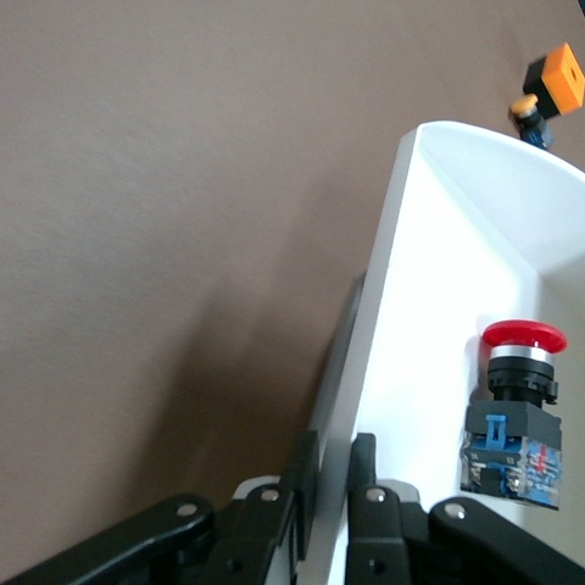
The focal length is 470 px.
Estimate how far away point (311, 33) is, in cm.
40.8
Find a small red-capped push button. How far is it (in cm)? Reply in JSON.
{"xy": [514, 332], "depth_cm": 24.4}
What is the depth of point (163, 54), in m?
0.304
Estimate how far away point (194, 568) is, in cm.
10.8
